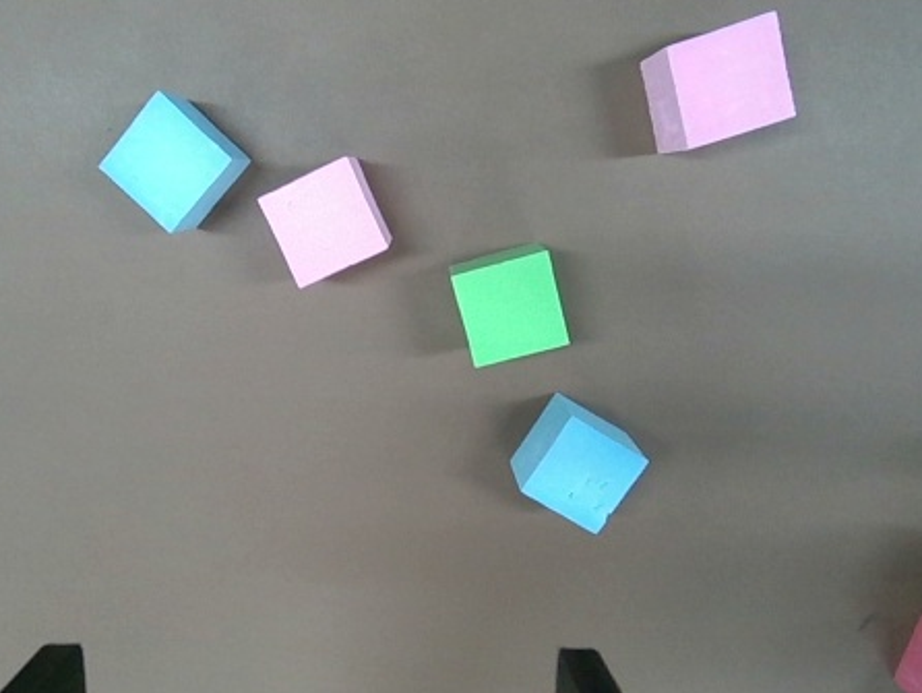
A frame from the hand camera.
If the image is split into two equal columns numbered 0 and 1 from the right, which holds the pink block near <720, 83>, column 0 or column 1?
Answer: column 0
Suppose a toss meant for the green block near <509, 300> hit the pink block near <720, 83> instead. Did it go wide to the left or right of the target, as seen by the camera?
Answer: right
